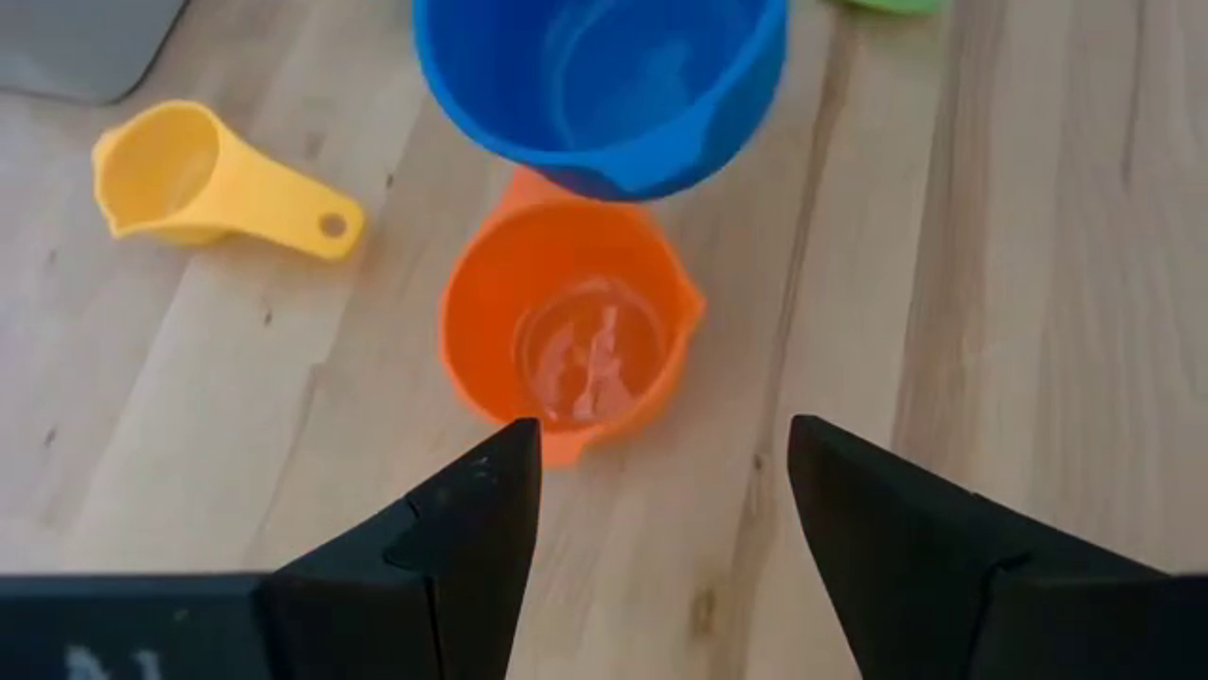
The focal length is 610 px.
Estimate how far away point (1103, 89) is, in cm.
24.2
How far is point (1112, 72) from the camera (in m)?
0.243
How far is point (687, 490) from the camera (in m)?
0.226
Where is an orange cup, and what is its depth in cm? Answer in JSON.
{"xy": [572, 305], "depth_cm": 24.8}
